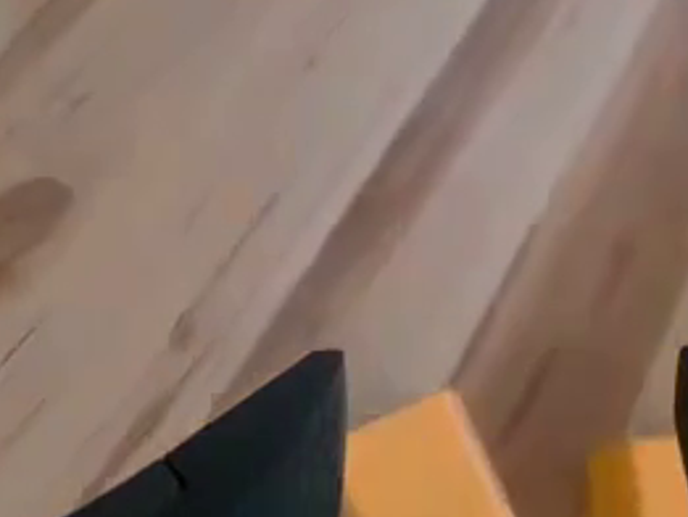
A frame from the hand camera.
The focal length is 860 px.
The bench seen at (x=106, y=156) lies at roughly 22.1 centimetres from the camera.
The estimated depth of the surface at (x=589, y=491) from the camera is 20.0 centimetres.
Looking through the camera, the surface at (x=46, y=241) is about 21.3 centimetres away.
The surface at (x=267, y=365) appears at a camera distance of 20.6 centimetres.
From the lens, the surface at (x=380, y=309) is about 21.2 centimetres away.
